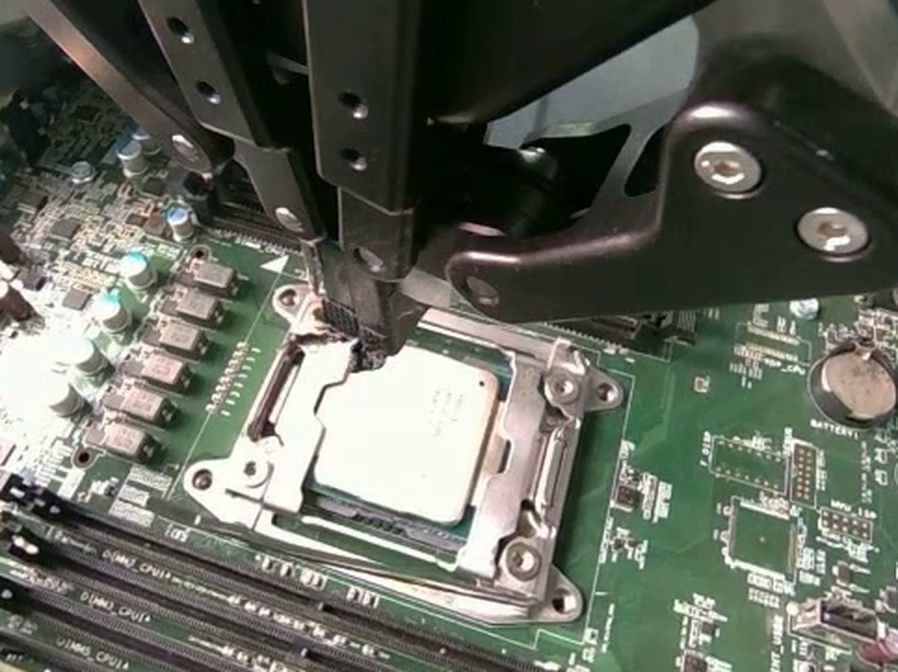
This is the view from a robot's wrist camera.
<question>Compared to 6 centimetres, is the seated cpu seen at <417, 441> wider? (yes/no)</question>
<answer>no</answer>
